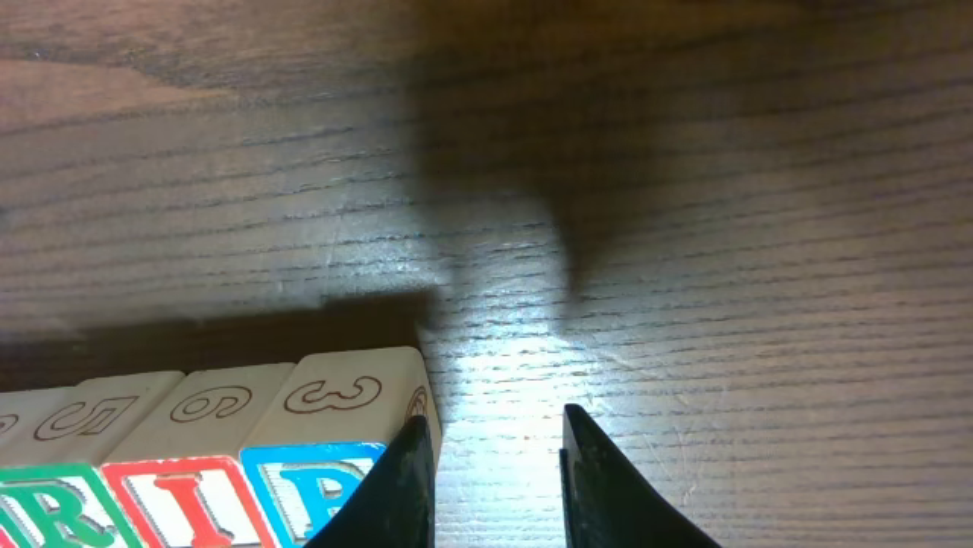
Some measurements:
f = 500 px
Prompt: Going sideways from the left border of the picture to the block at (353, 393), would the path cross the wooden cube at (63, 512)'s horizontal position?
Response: yes

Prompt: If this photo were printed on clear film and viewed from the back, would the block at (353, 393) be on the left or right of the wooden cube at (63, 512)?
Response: left

